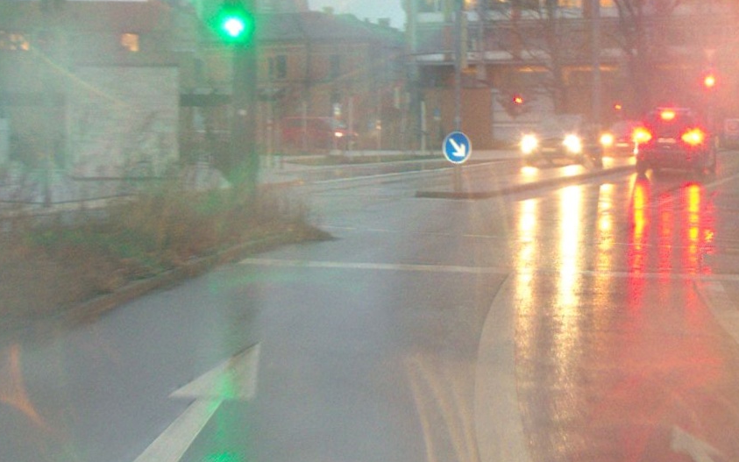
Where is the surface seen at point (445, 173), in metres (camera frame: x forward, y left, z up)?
(28.52, -1.53, 1.11)

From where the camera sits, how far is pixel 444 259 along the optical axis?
28521 millimetres

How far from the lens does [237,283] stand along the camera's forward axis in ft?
43.9

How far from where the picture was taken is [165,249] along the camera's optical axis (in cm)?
1438

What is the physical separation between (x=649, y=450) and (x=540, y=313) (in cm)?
2142

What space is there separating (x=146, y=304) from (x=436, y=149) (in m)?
17.1

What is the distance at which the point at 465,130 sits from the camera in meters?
28.4

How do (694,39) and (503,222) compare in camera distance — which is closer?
(503,222)

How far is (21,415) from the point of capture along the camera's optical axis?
7.35 metres

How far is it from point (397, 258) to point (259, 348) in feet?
62.8

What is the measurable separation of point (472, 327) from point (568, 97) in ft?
15.6

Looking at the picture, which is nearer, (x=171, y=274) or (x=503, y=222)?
(x=171, y=274)

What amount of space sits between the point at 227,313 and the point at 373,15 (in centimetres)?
1749

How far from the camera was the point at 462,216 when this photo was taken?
28500 millimetres

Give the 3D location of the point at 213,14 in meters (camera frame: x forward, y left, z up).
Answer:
(17.83, 1.98, 2.62)

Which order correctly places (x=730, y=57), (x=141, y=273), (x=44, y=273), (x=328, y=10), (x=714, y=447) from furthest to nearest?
(x=730, y=57), (x=328, y=10), (x=141, y=273), (x=44, y=273), (x=714, y=447)

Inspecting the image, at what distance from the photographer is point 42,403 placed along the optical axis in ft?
25.1

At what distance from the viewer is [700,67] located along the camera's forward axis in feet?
220

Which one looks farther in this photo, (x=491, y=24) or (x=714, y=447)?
(x=491, y=24)

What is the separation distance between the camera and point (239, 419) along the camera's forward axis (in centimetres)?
740

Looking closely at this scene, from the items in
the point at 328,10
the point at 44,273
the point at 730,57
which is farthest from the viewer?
the point at 730,57

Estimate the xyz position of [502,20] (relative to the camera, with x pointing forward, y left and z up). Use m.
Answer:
(28.18, -2.65, 4.00)

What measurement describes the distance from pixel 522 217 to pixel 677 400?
66.2 feet
